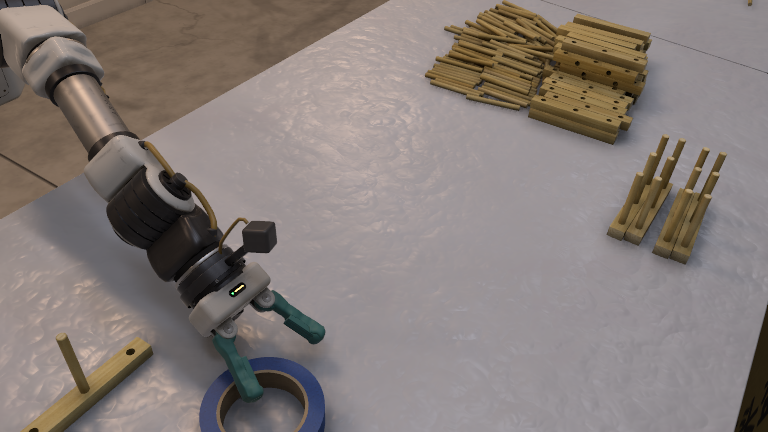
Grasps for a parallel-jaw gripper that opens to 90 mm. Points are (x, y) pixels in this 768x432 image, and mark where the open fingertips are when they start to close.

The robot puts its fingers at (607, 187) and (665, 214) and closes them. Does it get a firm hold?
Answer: No

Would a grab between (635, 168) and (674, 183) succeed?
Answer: Yes

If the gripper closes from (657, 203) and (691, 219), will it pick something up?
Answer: No

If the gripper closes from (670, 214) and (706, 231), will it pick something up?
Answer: Yes

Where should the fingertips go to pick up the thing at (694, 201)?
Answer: [[693, 184], [706, 226]]

